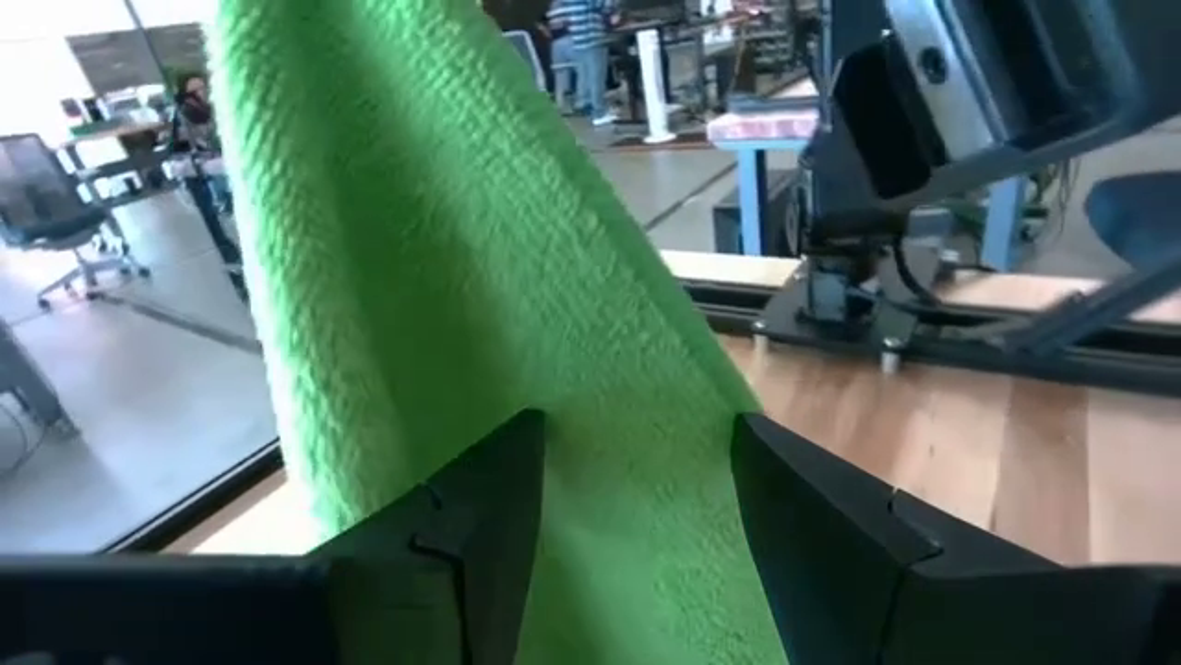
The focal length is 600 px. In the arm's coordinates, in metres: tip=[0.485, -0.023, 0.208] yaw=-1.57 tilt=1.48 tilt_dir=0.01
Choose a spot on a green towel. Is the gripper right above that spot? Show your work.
Green towel: pixel (469, 296)
Spot straight below the gripper: (650, 442)
Error right in the picture ≈ -0.029 m
Error up in the picture ≈ 0.011 m
Picture right, in the arm's axes = (cos(yaw), sin(yaw)) = (cos(-1.57), sin(-1.57)) = (0.001, -1.000)
Picture up, in the arm's axes = (-sin(yaw), cos(yaw)) = (1.000, 0.001)
Move = error right * picture right + error up * picture up = -0.029 * (0.001, -1.000) + 0.011 * (1.000, 0.001) = (0.011, 0.029) m
Target = tip + move = (0.485, -0.023) + (0.011, 0.029) = (0.496, 0.006) m
Length of the move = sqrt(0.011^2 + 0.029^2) = 0.031 m
Lined up (within 0.02 m)? 0.031 >= 0.02, so no
